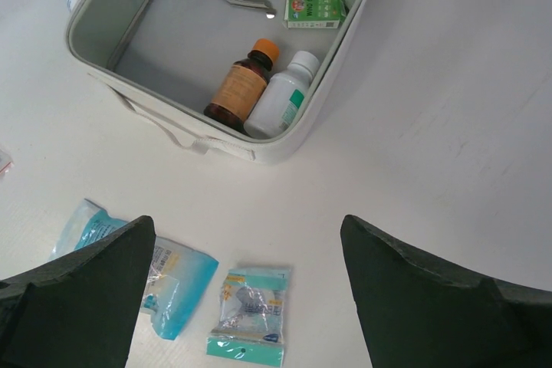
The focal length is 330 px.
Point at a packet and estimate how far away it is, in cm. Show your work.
Location: (244, 339)
Opposite edges: (221, 312), (282, 317)
Size in the image = sqrt((282 - 221)^2 + (317 - 312)^2) = 61 px
Physical size ≈ 6.1 cm
Depth = focal length * physical size / size in the image = 330 * 6.1 / 61 = 33.0 cm
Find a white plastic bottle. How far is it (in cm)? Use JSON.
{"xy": [271, 116], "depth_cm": 32.3}
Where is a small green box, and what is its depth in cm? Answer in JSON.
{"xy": [317, 19], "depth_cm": 36.0}
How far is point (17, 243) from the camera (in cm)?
37.7
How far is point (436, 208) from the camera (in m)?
0.342
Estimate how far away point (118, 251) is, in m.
0.107
